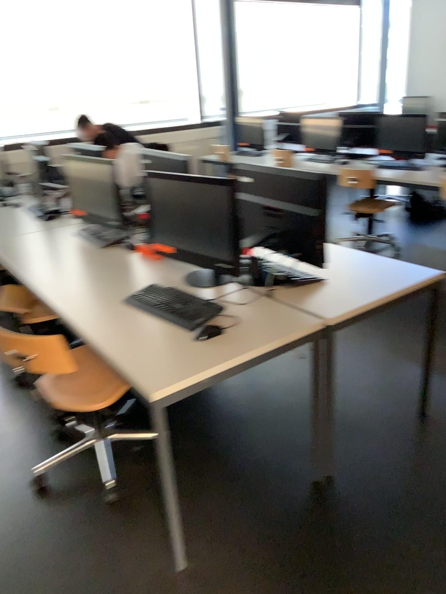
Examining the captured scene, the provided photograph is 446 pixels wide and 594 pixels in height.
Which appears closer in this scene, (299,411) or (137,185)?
(137,185)

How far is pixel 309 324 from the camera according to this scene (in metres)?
1.77

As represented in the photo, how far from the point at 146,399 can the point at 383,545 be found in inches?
40.1

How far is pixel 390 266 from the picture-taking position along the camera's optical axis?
7.64 ft

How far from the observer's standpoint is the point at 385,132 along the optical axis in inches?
180

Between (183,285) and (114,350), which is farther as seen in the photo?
(183,285)

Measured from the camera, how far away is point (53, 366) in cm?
217

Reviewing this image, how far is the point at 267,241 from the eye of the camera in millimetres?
2111

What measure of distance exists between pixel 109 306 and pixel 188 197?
54 cm

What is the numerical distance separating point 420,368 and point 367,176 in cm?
218

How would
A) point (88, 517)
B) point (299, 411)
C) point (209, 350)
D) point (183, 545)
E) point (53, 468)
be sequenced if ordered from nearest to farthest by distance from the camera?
1. point (209, 350)
2. point (183, 545)
3. point (88, 517)
4. point (53, 468)
5. point (299, 411)

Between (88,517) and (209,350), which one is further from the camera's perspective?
(88,517)

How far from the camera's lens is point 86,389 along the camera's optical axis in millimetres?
2049

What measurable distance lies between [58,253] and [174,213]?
3.32 feet

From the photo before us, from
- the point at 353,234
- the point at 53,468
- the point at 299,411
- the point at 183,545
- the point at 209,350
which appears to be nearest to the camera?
the point at 209,350

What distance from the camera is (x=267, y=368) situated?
278 centimetres

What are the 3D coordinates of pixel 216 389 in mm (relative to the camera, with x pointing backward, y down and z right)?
(-2664, 536, -32)

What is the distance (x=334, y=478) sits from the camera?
6.68 ft

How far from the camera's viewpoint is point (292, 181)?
196cm

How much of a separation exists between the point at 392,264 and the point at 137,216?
4.01 feet

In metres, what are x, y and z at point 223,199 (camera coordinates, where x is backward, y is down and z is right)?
(-1.85, -0.34, 0.00)

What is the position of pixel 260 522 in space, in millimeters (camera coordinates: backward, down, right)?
(-1853, 870, 143)

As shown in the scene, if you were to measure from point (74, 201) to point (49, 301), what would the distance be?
1060 mm
